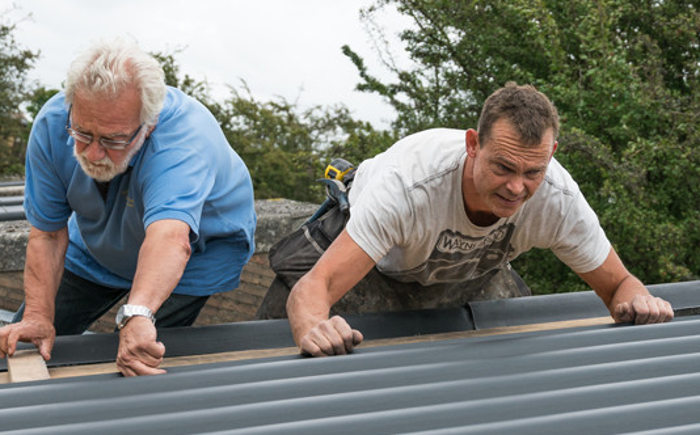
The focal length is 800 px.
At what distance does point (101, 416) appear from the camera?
2.00 metres

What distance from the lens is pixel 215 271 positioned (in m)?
3.43

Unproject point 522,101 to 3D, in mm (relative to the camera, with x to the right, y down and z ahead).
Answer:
(600, -403, 2822)

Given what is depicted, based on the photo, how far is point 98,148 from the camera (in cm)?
272

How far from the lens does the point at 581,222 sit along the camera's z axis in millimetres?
3065

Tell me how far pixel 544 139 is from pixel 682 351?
32.6 inches

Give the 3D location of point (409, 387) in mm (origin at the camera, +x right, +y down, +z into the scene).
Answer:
(164, 468, 2203)

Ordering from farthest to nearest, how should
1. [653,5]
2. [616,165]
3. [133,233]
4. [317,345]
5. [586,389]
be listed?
[653,5] > [616,165] > [133,233] > [317,345] > [586,389]

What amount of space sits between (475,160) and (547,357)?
782 mm

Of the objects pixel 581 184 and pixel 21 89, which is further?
pixel 21 89

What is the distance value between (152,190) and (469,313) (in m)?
1.33

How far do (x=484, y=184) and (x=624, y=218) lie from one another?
4.87m

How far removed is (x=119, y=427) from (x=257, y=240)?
4.97m

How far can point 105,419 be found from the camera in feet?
6.48

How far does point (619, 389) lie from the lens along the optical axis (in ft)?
7.10

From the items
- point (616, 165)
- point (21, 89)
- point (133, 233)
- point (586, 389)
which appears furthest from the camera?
point (21, 89)

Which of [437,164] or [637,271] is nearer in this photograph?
[437,164]

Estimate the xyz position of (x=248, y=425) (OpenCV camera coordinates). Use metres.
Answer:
(-0.25, 0.51, 1.95)

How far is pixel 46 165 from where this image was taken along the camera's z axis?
308cm

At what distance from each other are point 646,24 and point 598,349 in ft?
25.0

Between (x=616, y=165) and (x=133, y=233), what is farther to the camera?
(x=616, y=165)

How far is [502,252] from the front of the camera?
3.27 metres

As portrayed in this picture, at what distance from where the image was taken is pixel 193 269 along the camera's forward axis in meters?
3.39
